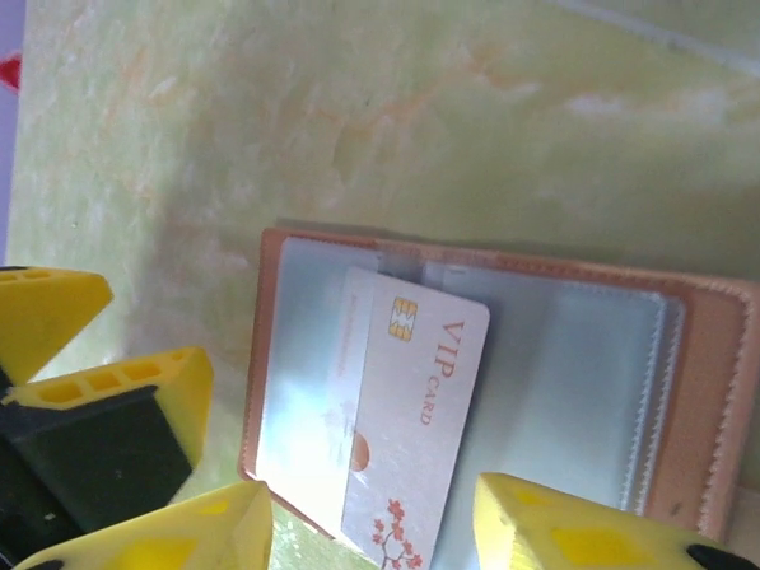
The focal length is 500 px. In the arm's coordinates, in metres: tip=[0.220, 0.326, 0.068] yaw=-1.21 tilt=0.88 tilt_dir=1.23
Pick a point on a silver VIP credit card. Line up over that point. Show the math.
Silver VIP credit card: at (416, 431)
Going straight down, the gripper lands at: (509, 451)
Error right in the picture ≈ -0.027 m
Error up in the picture ≈ 0.003 m
Picture right, in the arm's axes = (cos(yaw), sin(yaw)) = (cos(-1.21), sin(-1.21)) = (0.353, -0.936)
Picture up, in the arm's axes = (-sin(yaw), cos(yaw)) = (0.936, 0.353)
Move = error right × picture right + error up × picture up = -0.027 × (0.353, -0.936) + 0.003 × (0.936, 0.353) = (-0.007, 0.026) m
Goal = tip + move = (0.220, 0.326) + (-0.007, 0.026) = (0.213, 0.352) m
Length of the move = √((-0.007)² + 0.026²) = 0.027 m
Lined up before the move (within 0.02 m)? 0.027 ≥ 0.02, so no
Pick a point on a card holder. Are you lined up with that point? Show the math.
Card holder: at (703, 396)
Going straight down, the gripper lands at: (509, 451)
Error right in the picture ≈ 0.045 m
Error up in the picture ≈ 0.016 m
Picture right, in the arm's axes = (cos(yaw), sin(yaw)) = (cos(-1.21), sin(-1.21)) = (0.353, -0.936)
Picture up, in the arm's axes = (-sin(yaw), cos(yaw)) = (0.936, 0.353)
Move = error right × picture right + error up × picture up = 0.045 × (0.353, -0.936) + 0.016 × (0.936, 0.353) = (0.031, -0.036) m
Goal = tip + move = (0.220, 0.326) + (0.031, -0.036) = (0.251, 0.290) m
Length of the move = √(0.031² + (-0.036)²) = 0.048 m
Lined up (within 0.02 m)? 0.048 ≥ 0.02, so no
